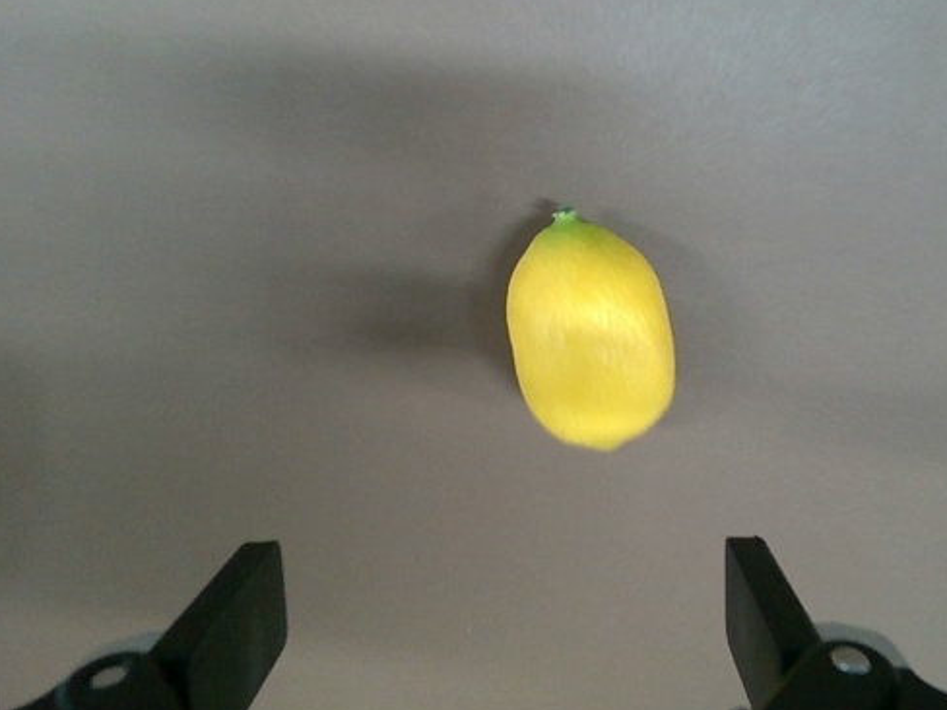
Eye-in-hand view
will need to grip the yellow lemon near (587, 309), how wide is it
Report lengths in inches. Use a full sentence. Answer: In reality, the yellow lemon near (587, 309) is 2.3 in wide.
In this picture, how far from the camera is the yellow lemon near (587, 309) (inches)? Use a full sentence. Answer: Measured from the camera, the yellow lemon near (587, 309) is 10.3 in away.
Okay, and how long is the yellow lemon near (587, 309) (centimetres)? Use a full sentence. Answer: The real-world length of the yellow lemon near (587, 309) comes to approximately 9.4 cm.
